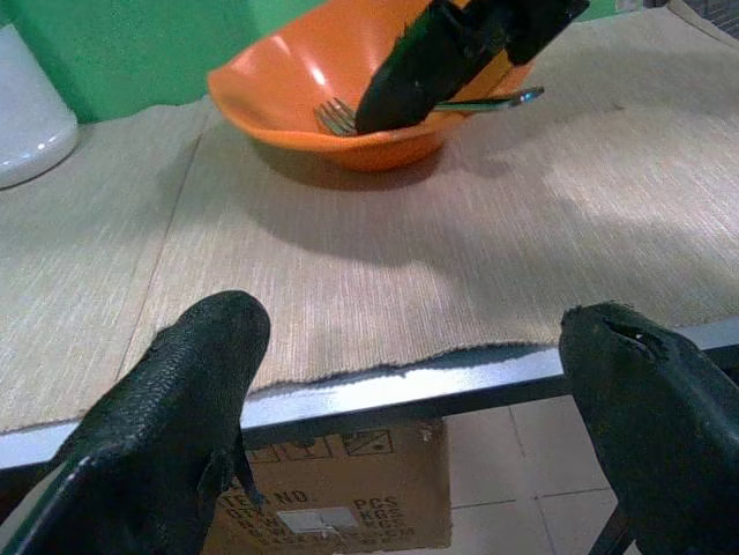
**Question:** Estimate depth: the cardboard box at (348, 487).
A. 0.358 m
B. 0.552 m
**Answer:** B.

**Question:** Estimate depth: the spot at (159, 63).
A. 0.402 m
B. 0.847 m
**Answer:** A.

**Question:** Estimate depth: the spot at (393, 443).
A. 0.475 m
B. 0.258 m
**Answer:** A.

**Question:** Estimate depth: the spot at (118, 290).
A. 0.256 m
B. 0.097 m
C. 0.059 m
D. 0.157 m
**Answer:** A.

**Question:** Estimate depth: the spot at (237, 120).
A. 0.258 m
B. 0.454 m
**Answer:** A.

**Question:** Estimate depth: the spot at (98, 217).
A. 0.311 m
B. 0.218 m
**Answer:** A.

